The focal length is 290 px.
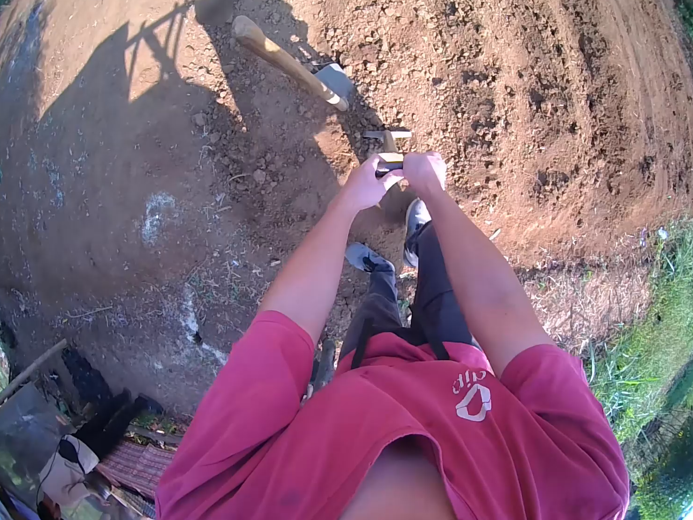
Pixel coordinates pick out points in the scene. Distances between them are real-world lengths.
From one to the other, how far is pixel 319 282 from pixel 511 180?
3.491 ft

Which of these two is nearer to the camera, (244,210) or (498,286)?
(498,286)

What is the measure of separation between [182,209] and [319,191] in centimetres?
69.8

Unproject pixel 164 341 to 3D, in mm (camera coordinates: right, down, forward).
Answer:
(-1084, 486, 1418)

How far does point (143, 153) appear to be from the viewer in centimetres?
103.5

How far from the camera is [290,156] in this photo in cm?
110.5

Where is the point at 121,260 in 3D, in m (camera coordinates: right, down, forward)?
(-1.225, -0.001, 1.212)

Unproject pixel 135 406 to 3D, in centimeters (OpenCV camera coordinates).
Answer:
(-160.6, 111.9, 154.1)

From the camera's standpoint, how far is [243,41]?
25.4 cm

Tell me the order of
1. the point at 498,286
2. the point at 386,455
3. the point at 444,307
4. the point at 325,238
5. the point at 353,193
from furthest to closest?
the point at 444,307, the point at 353,193, the point at 325,238, the point at 498,286, the point at 386,455

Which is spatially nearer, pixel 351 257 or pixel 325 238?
pixel 325 238

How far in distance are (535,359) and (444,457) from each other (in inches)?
5.19

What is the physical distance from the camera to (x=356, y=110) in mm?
1043

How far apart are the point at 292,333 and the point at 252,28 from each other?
366 millimetres

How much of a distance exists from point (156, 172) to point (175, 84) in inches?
17.57

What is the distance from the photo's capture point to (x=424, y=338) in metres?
0.553

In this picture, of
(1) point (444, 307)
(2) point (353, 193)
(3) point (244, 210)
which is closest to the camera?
(2) point (353, 193)

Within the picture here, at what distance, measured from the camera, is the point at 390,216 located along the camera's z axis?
1213 mm

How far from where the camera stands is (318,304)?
14.48 inches

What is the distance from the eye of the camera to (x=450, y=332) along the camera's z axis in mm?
535

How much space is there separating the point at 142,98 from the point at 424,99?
1.289m

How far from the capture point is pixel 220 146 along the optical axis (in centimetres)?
116.7

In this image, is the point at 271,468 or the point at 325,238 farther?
the point at 325,238
